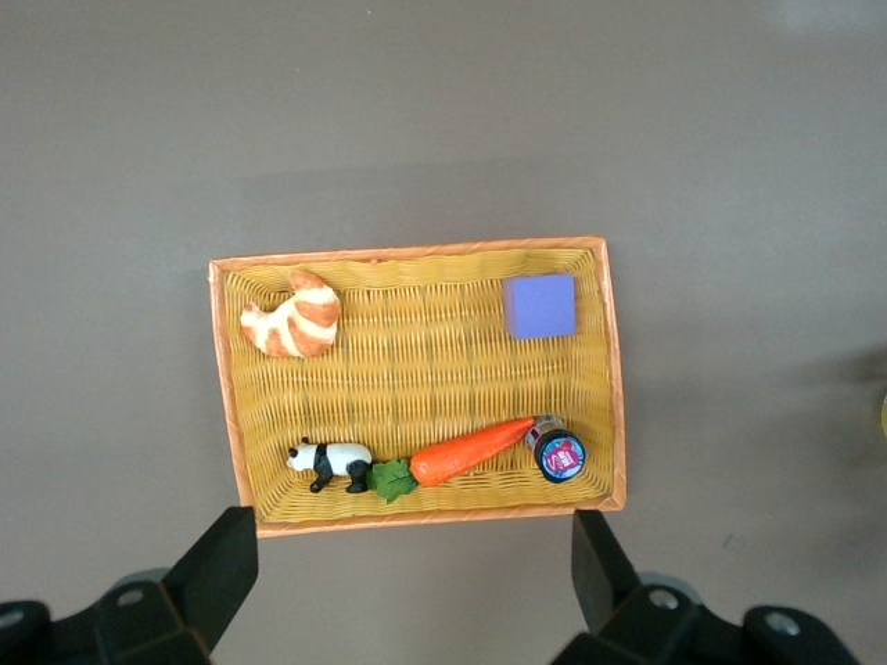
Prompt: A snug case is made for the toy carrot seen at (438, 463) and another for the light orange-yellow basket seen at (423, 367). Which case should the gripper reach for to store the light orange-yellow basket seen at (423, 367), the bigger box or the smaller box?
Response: the bigger box

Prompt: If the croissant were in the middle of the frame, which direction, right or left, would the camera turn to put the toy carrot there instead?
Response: right

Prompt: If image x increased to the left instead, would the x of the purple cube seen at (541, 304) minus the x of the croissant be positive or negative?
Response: negative

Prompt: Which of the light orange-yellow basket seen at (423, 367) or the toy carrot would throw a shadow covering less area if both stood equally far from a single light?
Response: the toy carrot

